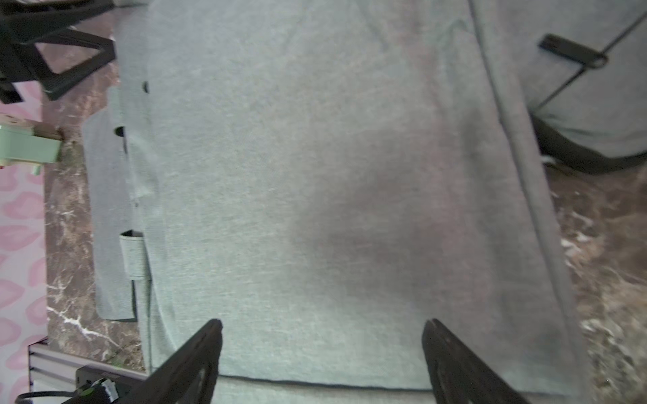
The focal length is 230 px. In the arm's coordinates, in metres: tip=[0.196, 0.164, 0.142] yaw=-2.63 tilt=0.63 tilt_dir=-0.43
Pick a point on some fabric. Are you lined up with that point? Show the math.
Fabric: pixel (340, 191)
Spot straight below the gripper: (351, 296)
Error right in the picture ≈ -0.007 m
Error up in the picture ≈ 0.059 m
Picture right, in the arm's axes = (cos(yaw), sin(yaw)) = (cos(-2.63), sin(-2.63)) = (-0.872, -0.490)
Picture up, in the arm's axes = (-sin(yaw), cos(yaw)) = (0.490, -0.872)
Move = error right × picture right + error up × picture up = -0.007 × (-0.872, -0.490) + 0.059 × (0.490, -0.872) = (0.035, -0.048) m
New position = tip + move = (0.196, 0.164) + (0.035, -0.048) = (0.231, 0.116) m
Distance to move = √(0.035² + (-0.048)²) = 0.059 m
Lined up (within 0.02 m)? 0.059 ≥ 0.02, so no
